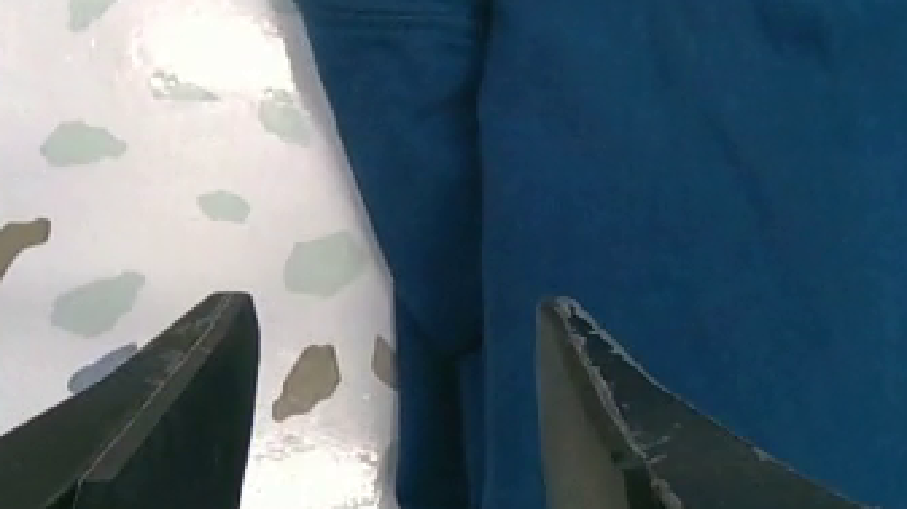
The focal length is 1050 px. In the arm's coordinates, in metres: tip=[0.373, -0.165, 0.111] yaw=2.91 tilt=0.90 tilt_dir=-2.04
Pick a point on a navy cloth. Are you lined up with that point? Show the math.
Navy cloth: pixel (849, 127)
Spot straight below the gripper: (285, 257)
Error right in the picture ≈ 0.133 m
Error up in the picture ≈ 0.031 m
Picture right, in the arm's axes = (cos(yaw), sin(yaw)) = (cos(2.91), sin(2.91)) = (-0.973, 0.230)
Picture up, in the arm's axes = (-sin(yaw), cos(yaw)) = (-0.230, -0.973)
Move = error right × picture right + error up × picture up = 0.133 × (-0.973, 0.230) + 0.031 × (-0.230, -0.973) = (-0.137, 0.000) m
Target = tip + move = (0.373, -0.165) + (-0.137, 0.000) = (0.236, -0.165) m
Distance to move = √((-0.137)² + 0.000²) = 0.137 m
Lined up (within 0.02 m)? 0.137 ≥ 0.02, so no
